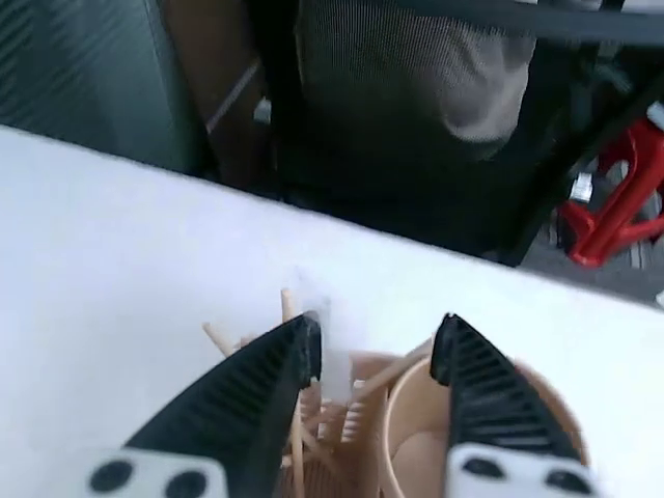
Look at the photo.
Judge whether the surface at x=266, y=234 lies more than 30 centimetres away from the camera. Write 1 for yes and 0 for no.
1
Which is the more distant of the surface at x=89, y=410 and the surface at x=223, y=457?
the surface at x=89, y=410
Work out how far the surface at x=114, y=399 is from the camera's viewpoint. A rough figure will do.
about 34 centimetres
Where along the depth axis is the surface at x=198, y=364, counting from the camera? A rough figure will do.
about 36 centimetres
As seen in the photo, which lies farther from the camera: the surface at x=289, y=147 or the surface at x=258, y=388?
the surface at x=289, y=147
